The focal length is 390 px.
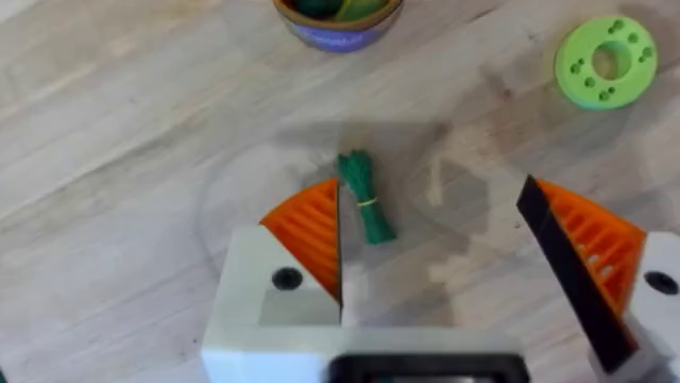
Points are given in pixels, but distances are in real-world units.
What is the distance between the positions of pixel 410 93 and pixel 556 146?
0.161 metres

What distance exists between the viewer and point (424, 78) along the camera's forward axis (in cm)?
40.8

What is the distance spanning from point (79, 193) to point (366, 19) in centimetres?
34.0

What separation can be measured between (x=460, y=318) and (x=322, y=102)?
0.875 ft

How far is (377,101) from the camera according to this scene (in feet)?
1.337

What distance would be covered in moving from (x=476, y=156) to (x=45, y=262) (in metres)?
0.466

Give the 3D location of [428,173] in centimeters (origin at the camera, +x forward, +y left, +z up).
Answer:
(40.4, -9.6, 2.2)

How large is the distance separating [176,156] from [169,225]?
0.236ft

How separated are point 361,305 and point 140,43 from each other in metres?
0.364

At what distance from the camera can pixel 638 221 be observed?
0.400 m

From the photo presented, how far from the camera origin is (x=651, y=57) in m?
0.386

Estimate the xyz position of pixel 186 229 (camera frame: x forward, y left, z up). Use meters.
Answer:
(0.406, 0.158, -0.035)

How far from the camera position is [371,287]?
1.320ft

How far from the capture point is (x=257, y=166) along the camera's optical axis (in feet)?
1.336

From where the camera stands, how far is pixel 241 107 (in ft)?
1.344

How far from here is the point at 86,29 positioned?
1.359 feet

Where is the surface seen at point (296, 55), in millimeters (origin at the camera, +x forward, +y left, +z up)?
(410, 42, 148)

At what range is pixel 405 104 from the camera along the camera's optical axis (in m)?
0.407
